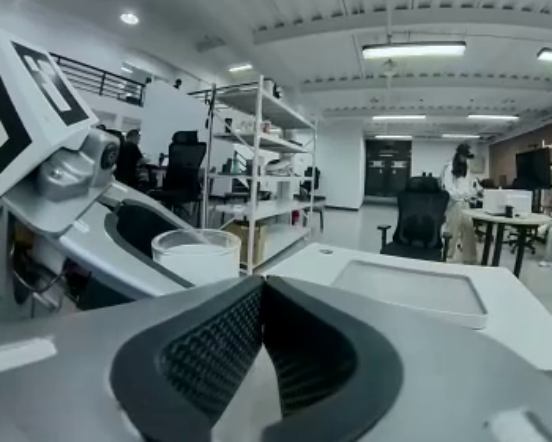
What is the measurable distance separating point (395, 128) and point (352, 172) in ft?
4.144

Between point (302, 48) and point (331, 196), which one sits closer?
point (302, 48)

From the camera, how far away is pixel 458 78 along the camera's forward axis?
2.220 meters

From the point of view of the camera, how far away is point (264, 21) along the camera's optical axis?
63.83 inches

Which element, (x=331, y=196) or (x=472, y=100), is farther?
(x=331, y=196)

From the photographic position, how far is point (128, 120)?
4.972m

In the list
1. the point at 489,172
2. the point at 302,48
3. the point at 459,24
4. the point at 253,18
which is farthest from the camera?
the point at 489,172

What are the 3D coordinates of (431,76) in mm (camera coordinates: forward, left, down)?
(2353, -2011, -1721)

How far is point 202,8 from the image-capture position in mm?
1279

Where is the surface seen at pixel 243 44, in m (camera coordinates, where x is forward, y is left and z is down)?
(1.810, 0.297, -1.614)

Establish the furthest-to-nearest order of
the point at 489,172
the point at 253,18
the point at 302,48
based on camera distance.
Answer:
the point at 489,172, the point at 302,48, the point at 253,18

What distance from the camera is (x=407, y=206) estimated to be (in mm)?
1622

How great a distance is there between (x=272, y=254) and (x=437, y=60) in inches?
105.83

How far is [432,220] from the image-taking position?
1515mm

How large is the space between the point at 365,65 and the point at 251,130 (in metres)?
1.892

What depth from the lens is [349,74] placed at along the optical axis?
8.738 ft

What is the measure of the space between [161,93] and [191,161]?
4.406 m

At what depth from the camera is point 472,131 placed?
146.66 inches

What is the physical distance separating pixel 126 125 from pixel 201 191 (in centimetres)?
481.3

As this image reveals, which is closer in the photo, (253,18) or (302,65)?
(253,18)

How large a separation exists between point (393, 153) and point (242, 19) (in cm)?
408.7

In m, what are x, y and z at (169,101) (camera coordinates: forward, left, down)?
(4.814, 2.529, -2.721)

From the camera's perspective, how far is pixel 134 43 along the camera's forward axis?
395.4 centimetres
